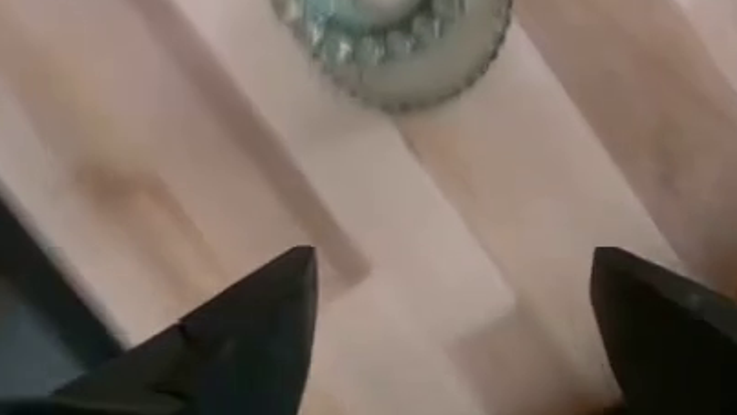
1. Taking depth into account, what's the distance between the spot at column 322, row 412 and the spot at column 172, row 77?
About 13.6 cm apart.
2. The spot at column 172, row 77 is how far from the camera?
I'd estimate 20.9 cm.
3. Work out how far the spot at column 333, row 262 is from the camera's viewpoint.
About 21.7 cm.
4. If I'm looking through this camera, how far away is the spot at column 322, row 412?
It's 23.3 cm away.
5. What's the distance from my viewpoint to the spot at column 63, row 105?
I'd estimate 21.7 cm.
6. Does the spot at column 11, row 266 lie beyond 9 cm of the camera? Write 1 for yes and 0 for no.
1
